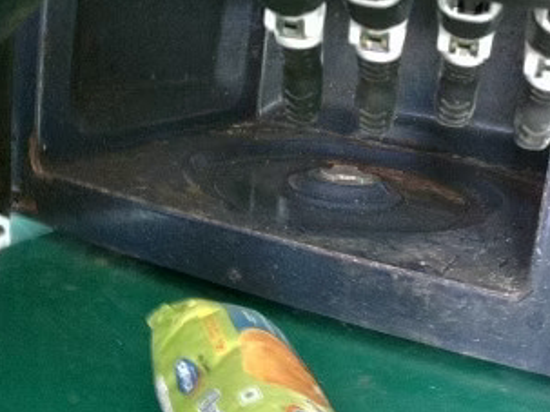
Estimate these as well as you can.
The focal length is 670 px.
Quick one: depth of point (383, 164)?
51.4 centimetres.
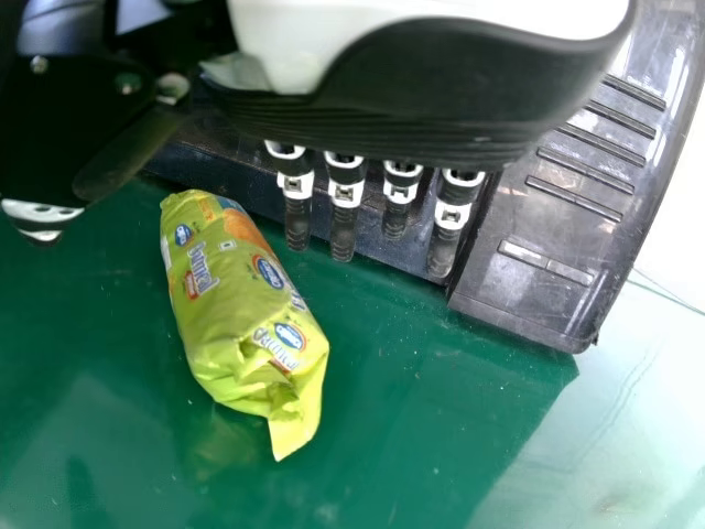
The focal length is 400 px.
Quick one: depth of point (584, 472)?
15.5 centimetres.
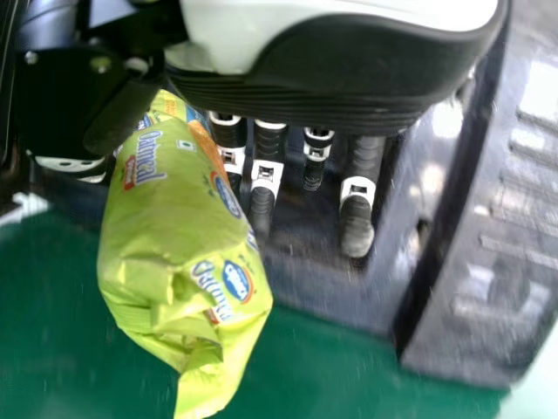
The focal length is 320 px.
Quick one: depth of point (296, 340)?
19.8 centimetres.
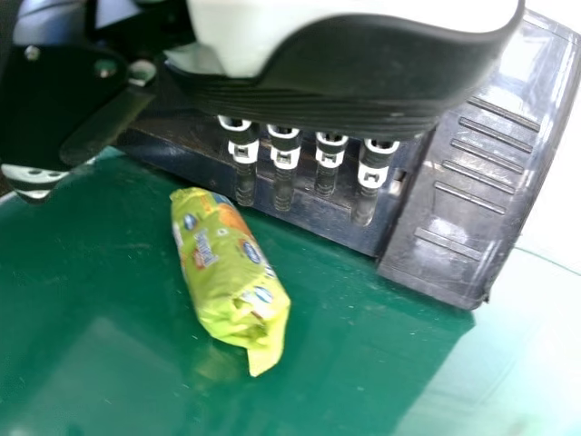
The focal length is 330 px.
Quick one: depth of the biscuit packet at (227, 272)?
16.6 centimetres.
